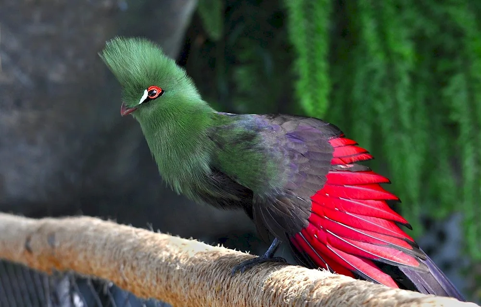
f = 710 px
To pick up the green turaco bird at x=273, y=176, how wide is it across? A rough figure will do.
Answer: 142 millimetres
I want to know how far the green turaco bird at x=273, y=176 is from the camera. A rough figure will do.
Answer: 569 millimetres
